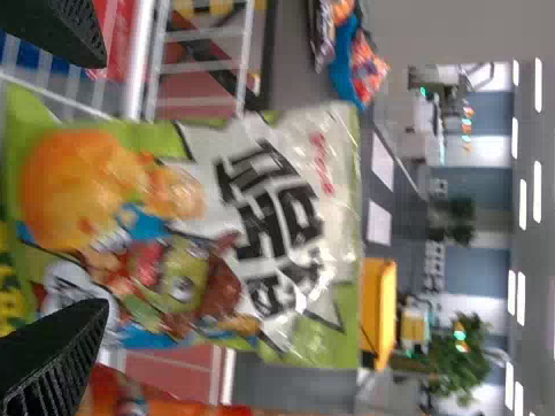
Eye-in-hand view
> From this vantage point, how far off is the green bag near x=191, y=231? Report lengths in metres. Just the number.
0.254
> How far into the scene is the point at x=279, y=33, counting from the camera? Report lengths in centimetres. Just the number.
107.5
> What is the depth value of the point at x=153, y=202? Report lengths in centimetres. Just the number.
25.0
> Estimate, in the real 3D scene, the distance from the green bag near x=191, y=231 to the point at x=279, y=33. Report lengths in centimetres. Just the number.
93.1
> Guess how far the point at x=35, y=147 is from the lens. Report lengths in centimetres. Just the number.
24.9
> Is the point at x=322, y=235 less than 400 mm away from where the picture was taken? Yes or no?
Yes
